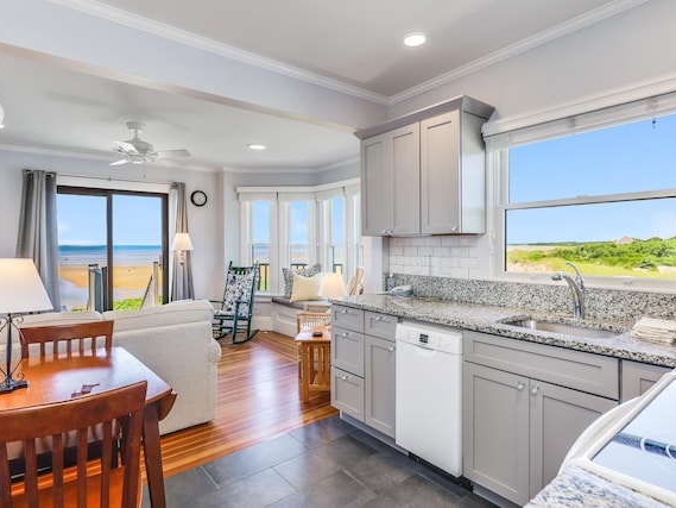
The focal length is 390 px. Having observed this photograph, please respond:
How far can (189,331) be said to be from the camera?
9.26 feet

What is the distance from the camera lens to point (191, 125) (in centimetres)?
414

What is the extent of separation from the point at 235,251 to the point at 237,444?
13.4ft

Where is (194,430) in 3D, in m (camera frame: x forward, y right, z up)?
(2.88, -1.06, -1.29)

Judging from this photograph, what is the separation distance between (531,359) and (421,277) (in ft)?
4.61

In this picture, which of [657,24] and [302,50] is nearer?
[657,24]

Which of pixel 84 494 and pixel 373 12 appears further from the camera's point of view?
pixel 373 12

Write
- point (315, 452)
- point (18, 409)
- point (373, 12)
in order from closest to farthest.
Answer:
point (18, 409) → point (373, 12) → point (315, 452)

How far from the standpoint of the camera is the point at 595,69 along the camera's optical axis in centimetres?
221

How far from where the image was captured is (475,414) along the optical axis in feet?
6.85

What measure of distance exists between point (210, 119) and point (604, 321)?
3.69 m

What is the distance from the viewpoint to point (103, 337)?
95.3 inches

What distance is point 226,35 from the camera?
7.88 ft

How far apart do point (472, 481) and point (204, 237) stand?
538cm

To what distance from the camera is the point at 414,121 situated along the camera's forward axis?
2.83 m

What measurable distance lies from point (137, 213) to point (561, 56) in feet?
18.8

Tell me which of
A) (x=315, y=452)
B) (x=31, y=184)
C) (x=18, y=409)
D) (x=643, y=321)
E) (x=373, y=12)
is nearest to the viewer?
(x=18, y=409)

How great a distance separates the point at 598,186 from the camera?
7.52 ft

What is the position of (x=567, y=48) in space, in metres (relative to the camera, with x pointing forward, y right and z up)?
(2.33, 1.36, 1.22)

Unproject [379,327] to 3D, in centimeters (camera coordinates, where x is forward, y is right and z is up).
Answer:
(263, 28, -50)

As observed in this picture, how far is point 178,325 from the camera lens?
9.17ft

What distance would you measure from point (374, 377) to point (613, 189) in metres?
1.85

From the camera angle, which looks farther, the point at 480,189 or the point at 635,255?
the point at 480,189
